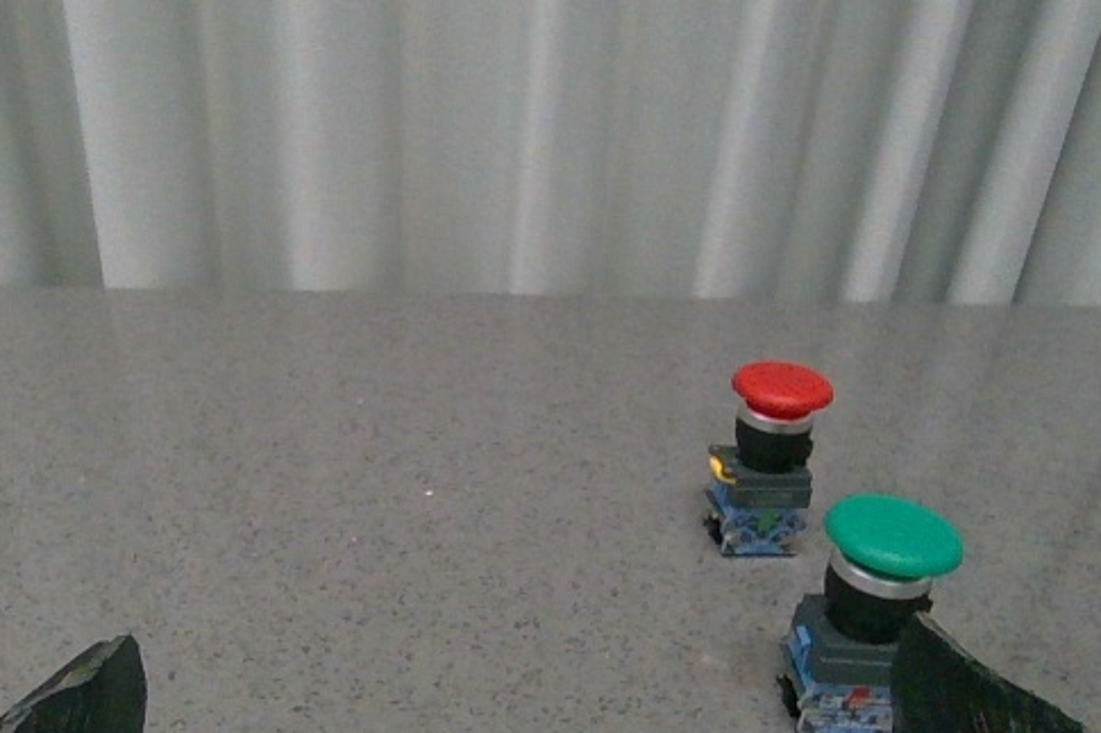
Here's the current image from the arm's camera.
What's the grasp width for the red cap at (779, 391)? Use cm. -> I'd put it at 3.6 cm.
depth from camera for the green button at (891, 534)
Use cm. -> Roughly 26.7 cm from the viewpoint.
